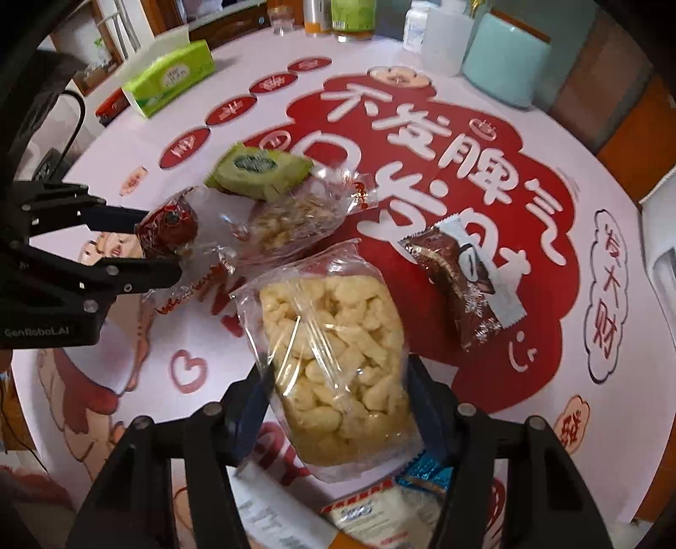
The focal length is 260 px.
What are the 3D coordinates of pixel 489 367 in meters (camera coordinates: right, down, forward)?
(0.094, 0.048, 0.137)

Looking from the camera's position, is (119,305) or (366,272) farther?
(119,305)

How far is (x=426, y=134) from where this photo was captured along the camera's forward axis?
194 millimetres

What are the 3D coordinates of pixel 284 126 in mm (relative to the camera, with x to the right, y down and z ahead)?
(-50, -151, 199)

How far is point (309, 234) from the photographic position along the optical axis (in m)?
0.138

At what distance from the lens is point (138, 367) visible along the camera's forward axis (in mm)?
139

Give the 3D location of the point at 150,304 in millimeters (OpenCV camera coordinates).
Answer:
(-137, 10, 152)

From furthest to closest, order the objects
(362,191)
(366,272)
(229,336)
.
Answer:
1. (362,191)
2. (229,336)
3. (366,272)

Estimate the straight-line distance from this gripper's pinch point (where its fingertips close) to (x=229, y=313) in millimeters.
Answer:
75

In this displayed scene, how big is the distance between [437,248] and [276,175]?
0.373 feet

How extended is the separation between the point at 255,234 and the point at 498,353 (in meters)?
0.165

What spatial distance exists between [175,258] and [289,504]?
0.153 metres

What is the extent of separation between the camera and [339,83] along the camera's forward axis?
0.223 metres

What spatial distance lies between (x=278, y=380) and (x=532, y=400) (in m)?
0.164

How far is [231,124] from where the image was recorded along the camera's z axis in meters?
0.205

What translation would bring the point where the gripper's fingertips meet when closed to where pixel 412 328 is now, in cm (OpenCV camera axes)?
(4.2, -1.5, 1.6)

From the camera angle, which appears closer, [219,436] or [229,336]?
[219,436]

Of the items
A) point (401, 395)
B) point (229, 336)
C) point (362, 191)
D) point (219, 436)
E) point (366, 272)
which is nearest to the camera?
point (219, 436)

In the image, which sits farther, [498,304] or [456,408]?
[498,304]

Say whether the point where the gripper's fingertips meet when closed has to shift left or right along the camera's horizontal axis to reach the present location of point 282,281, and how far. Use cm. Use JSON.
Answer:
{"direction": "left", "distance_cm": 2.6}

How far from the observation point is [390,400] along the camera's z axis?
0.092 metres

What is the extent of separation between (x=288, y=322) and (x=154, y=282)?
81mm

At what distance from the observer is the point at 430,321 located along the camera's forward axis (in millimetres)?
146

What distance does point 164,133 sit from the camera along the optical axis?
0.213m

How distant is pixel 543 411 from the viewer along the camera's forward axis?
124 mm

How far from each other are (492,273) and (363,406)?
0.113m

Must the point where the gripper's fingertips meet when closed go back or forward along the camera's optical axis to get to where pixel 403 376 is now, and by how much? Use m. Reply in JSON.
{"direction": "back", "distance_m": 0.032}
